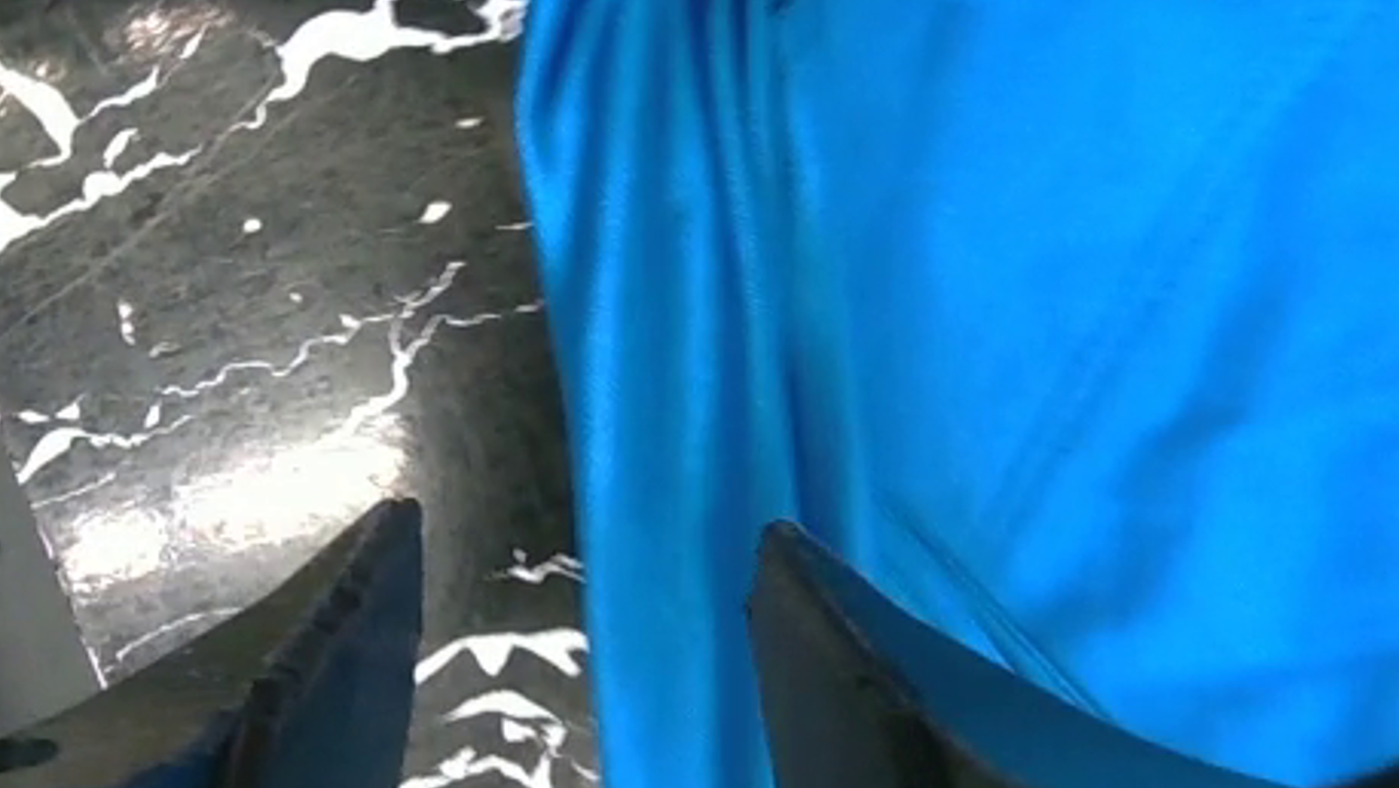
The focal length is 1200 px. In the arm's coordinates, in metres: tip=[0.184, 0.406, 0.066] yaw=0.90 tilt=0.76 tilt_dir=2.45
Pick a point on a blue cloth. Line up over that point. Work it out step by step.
Blue cloth: at (1046, 215)
Spot straight below the gripper: (571, 478)
Error right in the image ~ 0.077 m
Error up in the image ~ 0.041 m
Image right, in the arm's axes = (cos(yaw), sin(yaw)) = (cos(0.90), sin(0.90)) = (0.622, 0.783)
Image up, in the arm's axes = (-sin(yaw), cos(yaw)) = (-0.783, 0.622)
Move = error right * image right + error up * image up = 0.077 * (0.622, 0.783) + 0.041 * (-0.783, 0.622) = (0.016, 0.086) m
Target = tip + move = (0.184, 0.406) + (0.016, 0.086) = (0.200, 0.492) m
Length of the move = sqrt(0.016**2 + 0.086**2) = 0.087 m
Already lined up (within 0.02 m)? 0.087 >= 0.02, so no
